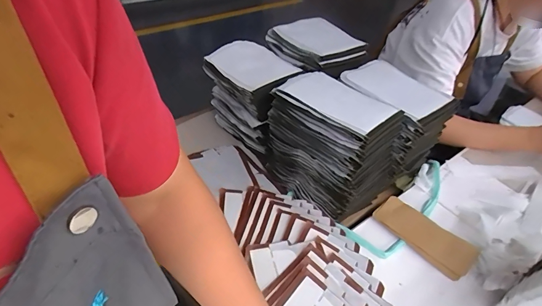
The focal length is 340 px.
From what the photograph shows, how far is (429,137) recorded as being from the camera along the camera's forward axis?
0.596 metres

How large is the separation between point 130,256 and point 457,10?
34.63 inches

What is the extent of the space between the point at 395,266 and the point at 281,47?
501 mm

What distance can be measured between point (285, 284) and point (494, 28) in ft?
2.629

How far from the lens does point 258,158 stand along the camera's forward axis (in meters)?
0.760

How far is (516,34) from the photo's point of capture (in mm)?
830

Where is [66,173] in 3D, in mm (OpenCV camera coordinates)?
(-98, 10, 164)

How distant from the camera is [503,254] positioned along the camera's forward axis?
567 millimetres

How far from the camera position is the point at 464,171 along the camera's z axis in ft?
2.472

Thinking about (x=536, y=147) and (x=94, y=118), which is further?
(x=536, y=147)

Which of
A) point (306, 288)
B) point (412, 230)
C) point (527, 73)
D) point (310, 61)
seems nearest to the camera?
point (306, 288)

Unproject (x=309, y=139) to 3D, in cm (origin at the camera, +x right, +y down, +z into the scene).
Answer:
(6.4, -2.3, 57.0)

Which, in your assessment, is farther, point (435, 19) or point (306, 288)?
point (435, 19)

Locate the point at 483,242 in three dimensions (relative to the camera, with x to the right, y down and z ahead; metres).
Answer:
(0.365, 0.154, 0.592)

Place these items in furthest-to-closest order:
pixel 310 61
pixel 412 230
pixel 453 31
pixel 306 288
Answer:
1. pixel 453 31
2. pixel 310 61
3. pixel 412 230
4. pixel 306 288

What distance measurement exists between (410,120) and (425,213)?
0.184 m

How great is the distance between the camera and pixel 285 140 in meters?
0.607

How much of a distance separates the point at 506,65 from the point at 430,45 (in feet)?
1.101

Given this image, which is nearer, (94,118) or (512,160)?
(94,118)

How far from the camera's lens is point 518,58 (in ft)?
3.086

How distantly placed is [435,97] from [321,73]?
0.210m

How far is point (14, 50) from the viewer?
0.144 m

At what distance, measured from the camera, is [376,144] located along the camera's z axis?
52.1 cm
